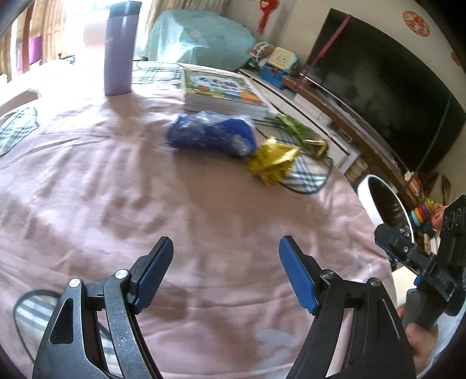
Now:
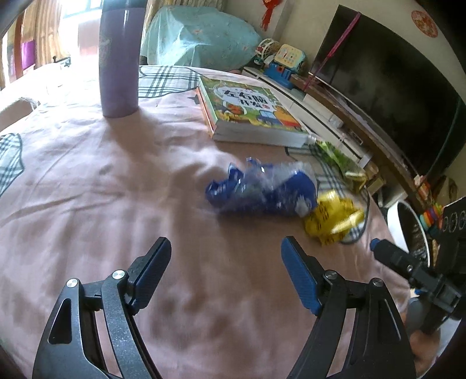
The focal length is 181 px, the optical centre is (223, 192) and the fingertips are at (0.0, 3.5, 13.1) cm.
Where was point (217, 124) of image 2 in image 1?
[186, 97]
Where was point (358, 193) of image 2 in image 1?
[319, 158]
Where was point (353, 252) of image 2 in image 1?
[305, 200]
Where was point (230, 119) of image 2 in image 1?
[196, 93]
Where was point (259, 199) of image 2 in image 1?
[198, 130]
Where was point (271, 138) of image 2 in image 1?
[232, 110]
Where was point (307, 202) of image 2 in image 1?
[245, 141]
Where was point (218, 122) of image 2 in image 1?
[186, 95]
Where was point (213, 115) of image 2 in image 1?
[185, 92]
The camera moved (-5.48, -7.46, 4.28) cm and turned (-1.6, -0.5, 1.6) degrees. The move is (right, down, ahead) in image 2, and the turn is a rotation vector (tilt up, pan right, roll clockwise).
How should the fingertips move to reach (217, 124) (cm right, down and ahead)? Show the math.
In image 1: (186, 97)
Lens distortion: too large to triangulate
Estimated depth: about 20.8 cm
Right of the camera: about -0.8 cm
Down from the camera: about -8.2 cm
From the fingertips = (right, down, depth) - fingertips = (-0.8, -8.2, 20.8) - (0.0, 3.5, 13.1) = (-0.8, -11.7, 7.7) cm
Between the fingers? no
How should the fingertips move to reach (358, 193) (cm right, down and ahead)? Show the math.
In image 1: (319, 158)
Lens distortion: too large to triangulate
Estimated depth: about 24.5 cm
Right of the camera: about 23.0 cm
Down from the camera: about 0.2 cm
From the fingertips = (right, down, depth) - fingertips = (23.0, 0.2, 24.5) - (0.0, 3.5, 13.1) = (23.0, -3.3, 11.4) cm
Between the fingers? no
